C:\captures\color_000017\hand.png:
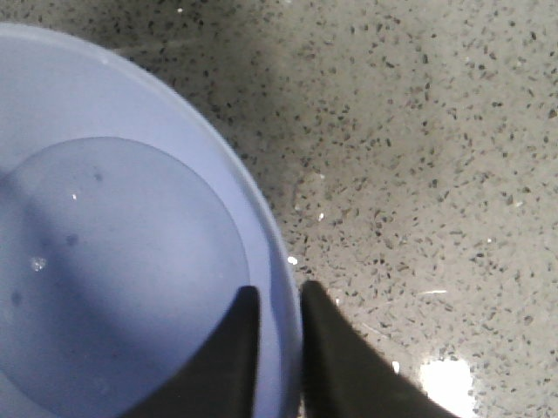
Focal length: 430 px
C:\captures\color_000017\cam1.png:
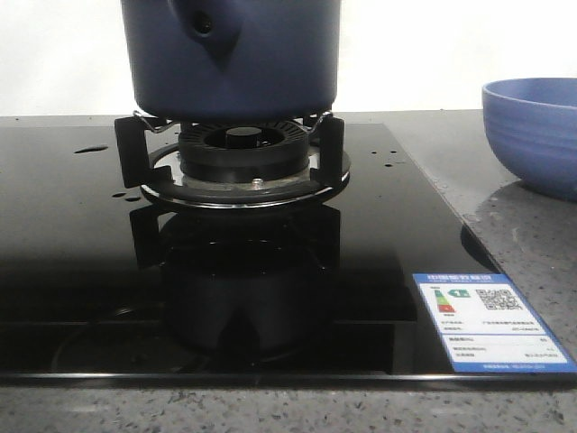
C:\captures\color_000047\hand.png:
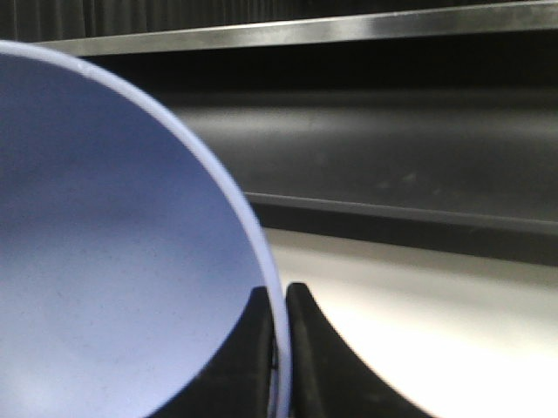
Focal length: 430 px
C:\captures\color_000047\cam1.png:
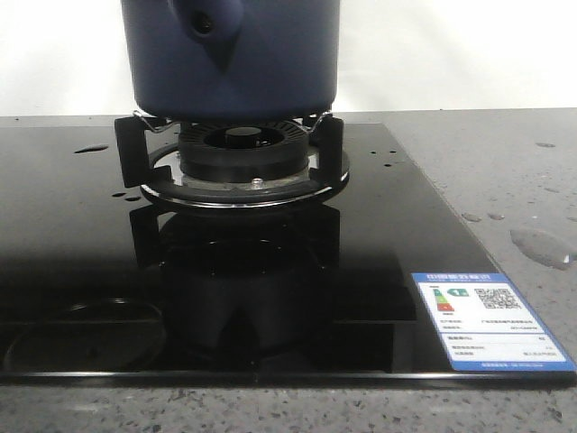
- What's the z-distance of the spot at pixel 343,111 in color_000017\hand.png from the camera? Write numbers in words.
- Six inches
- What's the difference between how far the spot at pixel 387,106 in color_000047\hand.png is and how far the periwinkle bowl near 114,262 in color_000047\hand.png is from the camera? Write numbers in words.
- Six inches
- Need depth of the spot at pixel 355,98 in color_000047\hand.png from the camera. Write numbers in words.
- Twelve inches
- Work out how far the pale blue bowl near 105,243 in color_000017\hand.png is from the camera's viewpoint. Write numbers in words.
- Six inches
